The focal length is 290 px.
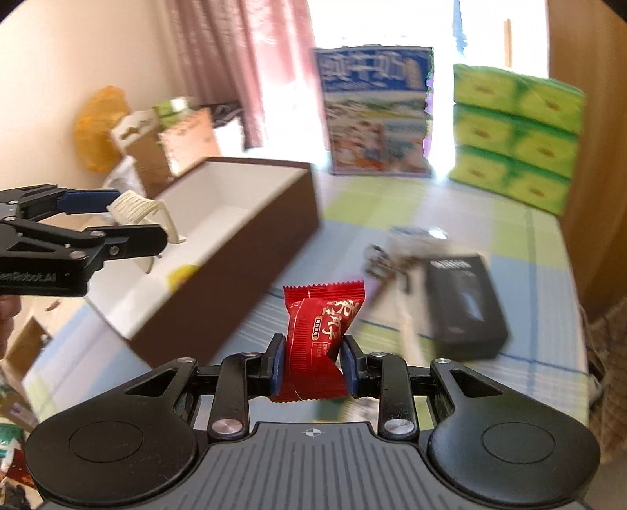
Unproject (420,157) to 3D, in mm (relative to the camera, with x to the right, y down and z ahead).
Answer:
(216, -226, 531)

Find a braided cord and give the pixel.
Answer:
(382, 261)

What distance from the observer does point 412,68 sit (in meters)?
0.405

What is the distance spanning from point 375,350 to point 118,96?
175.5cm

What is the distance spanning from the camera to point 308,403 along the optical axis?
281 millimetres

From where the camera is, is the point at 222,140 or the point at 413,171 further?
the point at 222,140

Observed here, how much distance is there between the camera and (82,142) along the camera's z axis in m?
1.109

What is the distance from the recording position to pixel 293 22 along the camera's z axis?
3.541ft

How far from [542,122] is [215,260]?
55.6cm

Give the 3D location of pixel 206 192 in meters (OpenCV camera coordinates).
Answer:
(-0.211, -0.153, 0.537)

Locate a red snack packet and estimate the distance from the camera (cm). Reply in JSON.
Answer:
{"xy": [319, 334], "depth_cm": 12.1}

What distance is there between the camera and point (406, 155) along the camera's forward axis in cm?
53.6

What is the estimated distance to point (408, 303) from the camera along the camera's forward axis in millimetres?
354

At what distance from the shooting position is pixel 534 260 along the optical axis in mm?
358

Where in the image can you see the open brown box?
(235, 224)

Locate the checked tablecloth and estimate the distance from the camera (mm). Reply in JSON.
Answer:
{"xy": [521, 271], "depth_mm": 350}

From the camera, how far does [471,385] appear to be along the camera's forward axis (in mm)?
74

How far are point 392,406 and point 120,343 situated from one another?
0.439m

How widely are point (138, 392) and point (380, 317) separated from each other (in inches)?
12.13

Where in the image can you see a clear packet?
(417, 235)

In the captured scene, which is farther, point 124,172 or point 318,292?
point 124,172

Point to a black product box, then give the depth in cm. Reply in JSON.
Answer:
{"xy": [464, 304], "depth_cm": 28.3}

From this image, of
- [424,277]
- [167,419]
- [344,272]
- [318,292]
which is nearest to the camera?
[167,419]
